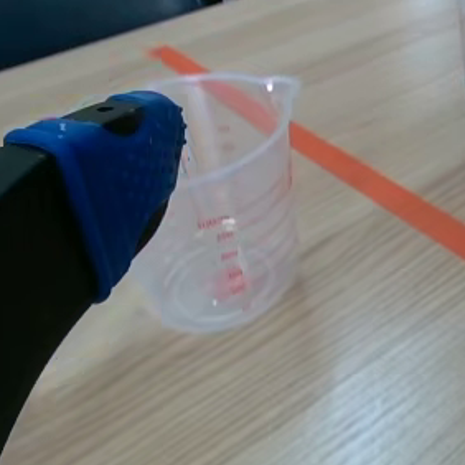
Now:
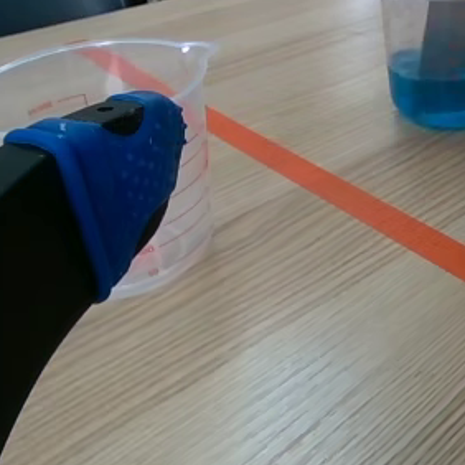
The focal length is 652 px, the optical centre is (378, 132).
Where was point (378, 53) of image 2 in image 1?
[454, 54]
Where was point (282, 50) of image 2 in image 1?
[357, 52]
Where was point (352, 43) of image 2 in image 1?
[426, 43]
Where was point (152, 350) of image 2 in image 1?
[248, 384]
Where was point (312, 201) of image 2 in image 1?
[394, 224]
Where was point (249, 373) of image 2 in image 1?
[341, 412]
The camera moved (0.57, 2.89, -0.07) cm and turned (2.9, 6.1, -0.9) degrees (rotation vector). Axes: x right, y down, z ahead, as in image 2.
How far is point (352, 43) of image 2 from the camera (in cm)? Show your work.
In image 1: (426, 43)
Lens distortion: small
With the camera's turn undone = (426, 43) rotated by (-2.9, -6.1, 0.9) degrees = (358, 77)
Parallax in y = 77 - 43 = 34 px
Pixels from centre = 77 - 132 = -55 px
Depth = (focal length * move down - pixels from centre * move ahead) / parallax = (652 * 2.89 - (-55) * (-0.07)) / 34 = (1884.28 - 3.85) / 34 = 1880.43 / 34 = 55.3 cm
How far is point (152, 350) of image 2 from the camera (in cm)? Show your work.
In image 1: (248, 384)
Lens distortion: small
With the camera's turn undone = (248, 384) rotated by (-2.9, -6.1, 0.9) degrees = (166, 428)
Parallax in y = 428 - 350 = 78 px
Pixels from centre = 428 - 132 = 296 px
Depth = (focal length * move down - pixels from centre * move ahead) / parallax = (652 * 2.89 - 296 * (-0.07)) / 78 = (1884.28 - (-20.72)) / 78 = 1905 / 78 = 24.4 cm
